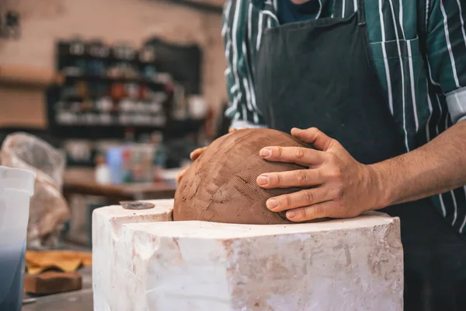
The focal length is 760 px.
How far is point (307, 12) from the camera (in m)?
1.412
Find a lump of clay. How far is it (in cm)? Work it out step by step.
Position in the image: (234, 180)
Edge pixels: (173, 219), (296, 140)
Apparent size = sqrt((296 - 173)^2 + (219 - 140)^2) = 146 px
Physical size: about 21.0 cm
Distance from the camera = focal length * physical size / apparent size = 760 * 21.0 / 146 = 109.3 cm
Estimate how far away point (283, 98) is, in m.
1.365
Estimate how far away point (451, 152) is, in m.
1.193
